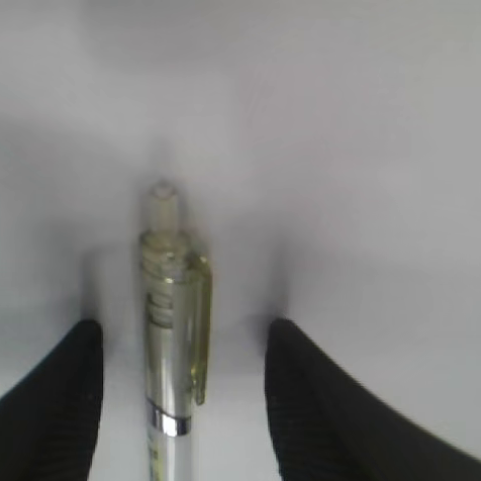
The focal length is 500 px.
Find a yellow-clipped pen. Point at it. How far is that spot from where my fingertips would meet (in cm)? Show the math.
Where the fingertips would meet: pixel (184, 357), depth: about 12.0 cm
Yellow-clipped pen: pixel (175, 303), depth: about 10.6 cm
Ahead = object depth - fingertip depth = 10.6 - 12.0 = -1.4 cm
Right of the fingertips: about -0.2 cm
Down from the fingertips: about -1.5 cm
Straight-line distance = sqrt(ahead^2 + right^2 + down^2) = sqrt((-1.4)^2 + (-0.2)^2 + (-1.5)^2) = 2.1 cm
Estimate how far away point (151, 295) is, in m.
0.106
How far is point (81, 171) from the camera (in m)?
0.100
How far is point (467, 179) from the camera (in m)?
0.102
